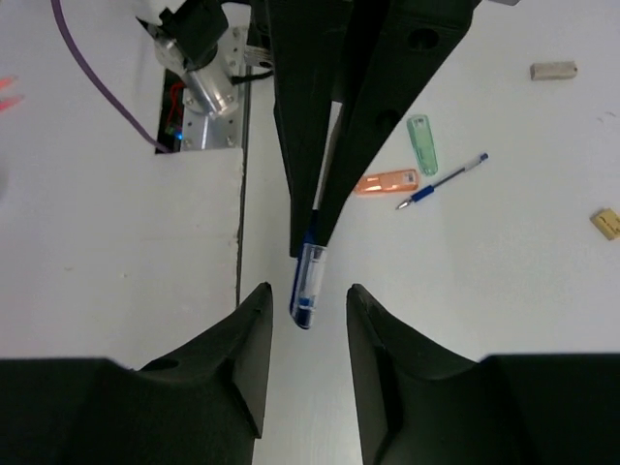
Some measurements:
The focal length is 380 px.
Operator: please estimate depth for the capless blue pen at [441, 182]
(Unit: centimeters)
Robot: The camera is 48.4 cm from the capless blue pen at [441, 182].
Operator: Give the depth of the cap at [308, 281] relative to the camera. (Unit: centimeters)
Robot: Roughly 16.3 cm from the viewpoint.
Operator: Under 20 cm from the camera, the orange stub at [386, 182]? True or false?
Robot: false
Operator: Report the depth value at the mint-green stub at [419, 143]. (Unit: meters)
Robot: The camera is 0.493 m from the mint-green stub at [419, 143].
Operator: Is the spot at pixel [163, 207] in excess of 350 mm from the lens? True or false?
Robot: true
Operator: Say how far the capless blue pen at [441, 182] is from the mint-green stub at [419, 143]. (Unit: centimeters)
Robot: Close to 5.8 cm.
